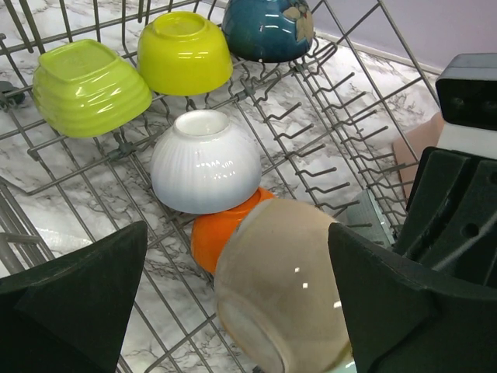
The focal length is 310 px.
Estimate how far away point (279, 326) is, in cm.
16.1
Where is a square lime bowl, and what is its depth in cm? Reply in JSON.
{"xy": [88, 85], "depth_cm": 27.1}
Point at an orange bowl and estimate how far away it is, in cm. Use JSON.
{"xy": [213, 241], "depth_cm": 29.5}
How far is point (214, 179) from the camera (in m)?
0.277
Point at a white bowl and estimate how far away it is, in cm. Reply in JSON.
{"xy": [204, 160], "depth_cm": 27.4}
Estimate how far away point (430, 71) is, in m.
0.683
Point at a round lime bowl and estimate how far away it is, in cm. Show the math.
Location: (185, 53)
Edge pixels: (137, 53), (229, 53)
Apparent size = 229 - 137 = 92 px
True size ≈ 10.0 cm
Distance = focal length × true size / apparent size = 310 × 10.0 / 92 = 33.7 cm
